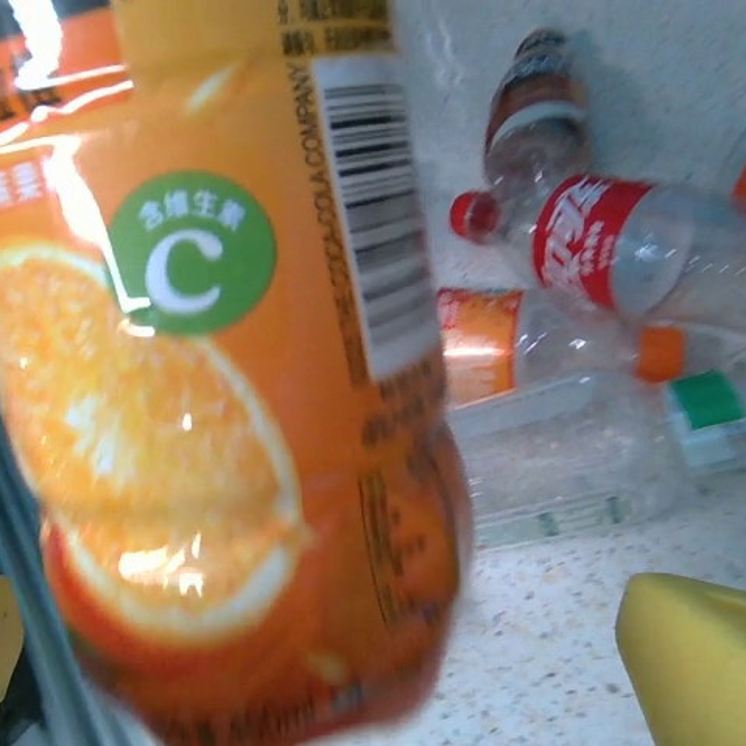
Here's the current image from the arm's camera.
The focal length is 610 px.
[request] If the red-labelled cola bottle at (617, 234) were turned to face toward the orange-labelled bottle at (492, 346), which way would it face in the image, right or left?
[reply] left
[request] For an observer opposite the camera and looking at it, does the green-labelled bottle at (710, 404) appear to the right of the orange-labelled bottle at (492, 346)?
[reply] no
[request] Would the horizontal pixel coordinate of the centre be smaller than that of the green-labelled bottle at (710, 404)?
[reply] yes
